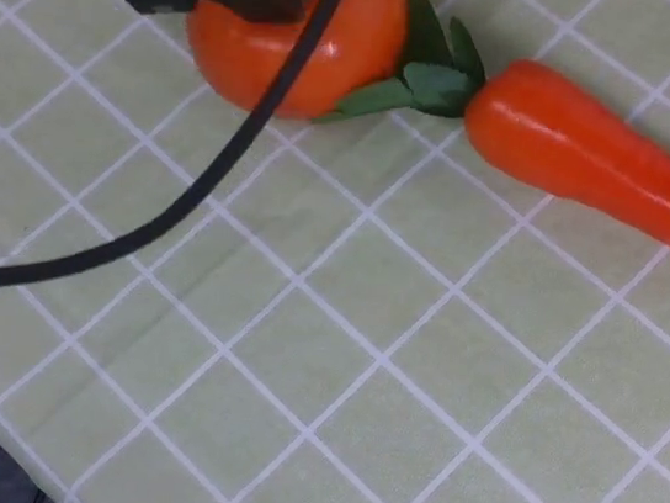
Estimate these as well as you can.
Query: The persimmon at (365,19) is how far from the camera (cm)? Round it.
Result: It's roughly 42cm from the lens.
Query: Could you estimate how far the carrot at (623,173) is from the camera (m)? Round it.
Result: Looks like 0.41m.
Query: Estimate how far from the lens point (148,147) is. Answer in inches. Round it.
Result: 19in or so.
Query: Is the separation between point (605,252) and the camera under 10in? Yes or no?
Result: no
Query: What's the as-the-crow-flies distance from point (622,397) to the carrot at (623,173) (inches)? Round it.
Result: About 3in apart.
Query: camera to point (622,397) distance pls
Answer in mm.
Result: 403mm.
